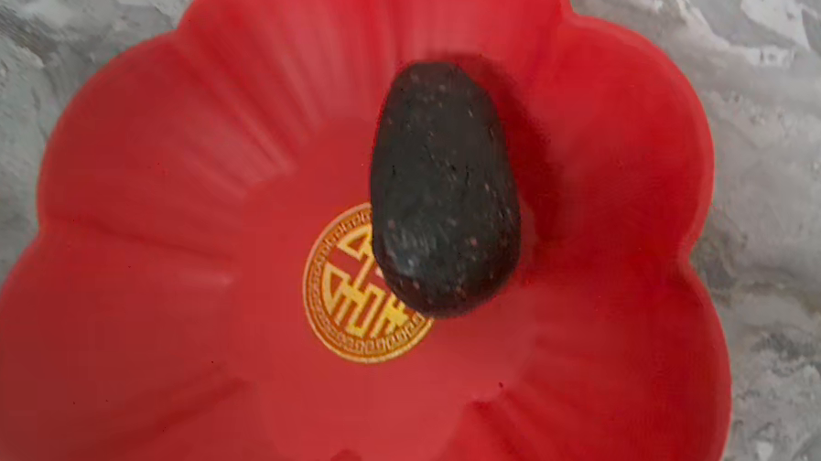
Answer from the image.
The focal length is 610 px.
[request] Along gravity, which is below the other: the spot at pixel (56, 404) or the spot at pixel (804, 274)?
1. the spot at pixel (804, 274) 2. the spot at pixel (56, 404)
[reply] 1
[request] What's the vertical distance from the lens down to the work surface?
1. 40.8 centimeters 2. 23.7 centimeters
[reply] 2
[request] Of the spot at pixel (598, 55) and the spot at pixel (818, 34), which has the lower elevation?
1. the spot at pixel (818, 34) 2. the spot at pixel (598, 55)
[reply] 1
